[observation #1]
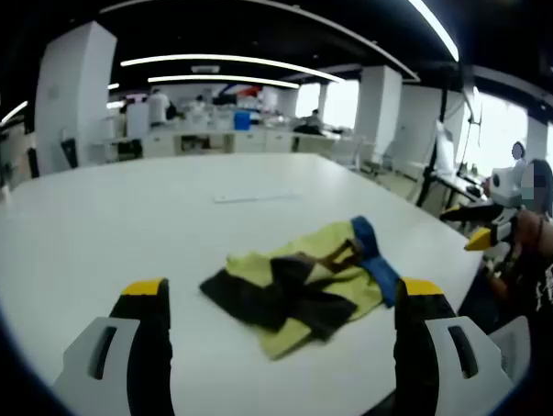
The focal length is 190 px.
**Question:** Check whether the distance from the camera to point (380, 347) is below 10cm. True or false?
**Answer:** False

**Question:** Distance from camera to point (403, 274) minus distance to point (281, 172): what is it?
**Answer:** -52.7cm

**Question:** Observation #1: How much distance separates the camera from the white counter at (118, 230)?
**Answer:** 35.6cm

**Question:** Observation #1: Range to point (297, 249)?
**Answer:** 38.7cm

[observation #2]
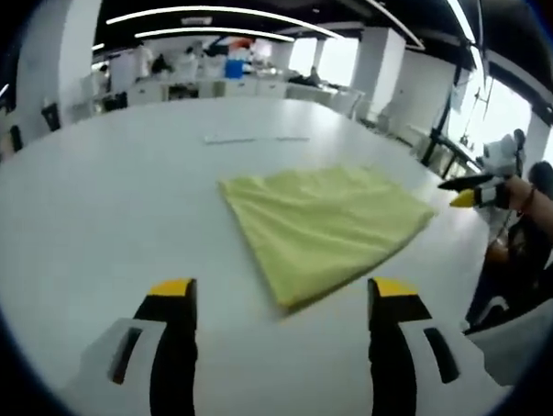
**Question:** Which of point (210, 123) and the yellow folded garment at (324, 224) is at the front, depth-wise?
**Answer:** The yellow folded garment at (324, 224)

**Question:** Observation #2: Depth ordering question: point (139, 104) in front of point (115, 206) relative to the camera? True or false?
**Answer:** False

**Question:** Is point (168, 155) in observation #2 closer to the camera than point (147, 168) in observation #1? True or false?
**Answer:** True

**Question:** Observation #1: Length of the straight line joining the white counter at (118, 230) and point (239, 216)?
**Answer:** 32.2cm

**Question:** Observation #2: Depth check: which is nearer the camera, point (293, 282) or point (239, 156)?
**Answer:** Point (293, 282)

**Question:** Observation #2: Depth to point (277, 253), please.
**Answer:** 22.1cm

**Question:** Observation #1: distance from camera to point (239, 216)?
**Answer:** 49.0cm

